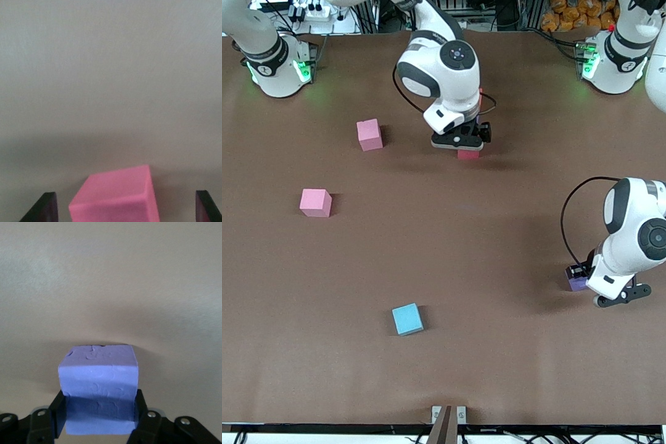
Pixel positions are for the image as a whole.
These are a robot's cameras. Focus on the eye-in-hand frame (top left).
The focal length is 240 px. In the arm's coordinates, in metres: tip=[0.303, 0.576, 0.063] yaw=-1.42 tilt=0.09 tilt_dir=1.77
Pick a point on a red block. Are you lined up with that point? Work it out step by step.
Red block: pixel (117, 214)
Going straight down, the gripper lands at: (129, 187)
Error right in the image ~ -0.007 m
Error up in the image ~ -0.015 m
Image right, in the arm's axes = (cos(yaw), sin(yaw)) = (cos(-1.42), sin(-1.42)) = (0.150, -0.989)
Image up, in the arm's axes = (-sin(yaw), cos(yaw)) = (0.989, 0.150)
Move = error right * image right + error up * image up = -0.007 * (0.150, -0.989) + (-0.015) * (0.989, 0.150) = (-0.016, 0.005) m
Target = tip + move = (0.303, 0.576) + (-0.016, 0.005) = (0.287, 0.581) m
Distance to move = sqrt((-0.016)**2 + 0.005**2) = 0.017 m
Lined up (within 0.02 m)? 0.017 < 0.02, so yes
